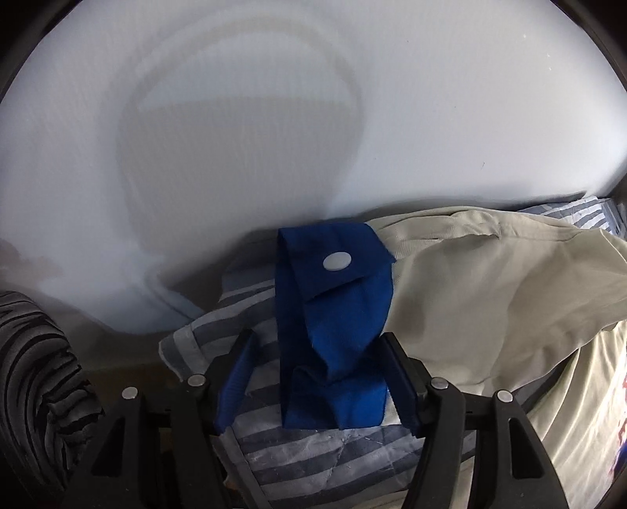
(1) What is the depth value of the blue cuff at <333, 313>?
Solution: The camera is 0.103 m from the blue cuff at <333, 313>.
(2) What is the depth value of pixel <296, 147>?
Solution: The camera is 0.109 m from pixel <296, 147>.
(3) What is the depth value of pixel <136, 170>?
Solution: The camera is 0.086 m from pixel <136, 170>.
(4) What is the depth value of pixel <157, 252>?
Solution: The camera is 0.128 m from pixel <157, 252>.
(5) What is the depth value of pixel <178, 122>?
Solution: The camera is 0.077 m from pixel <178, 122>.
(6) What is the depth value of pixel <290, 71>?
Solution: The camera is 0.074 m from pixel <290, 71>.
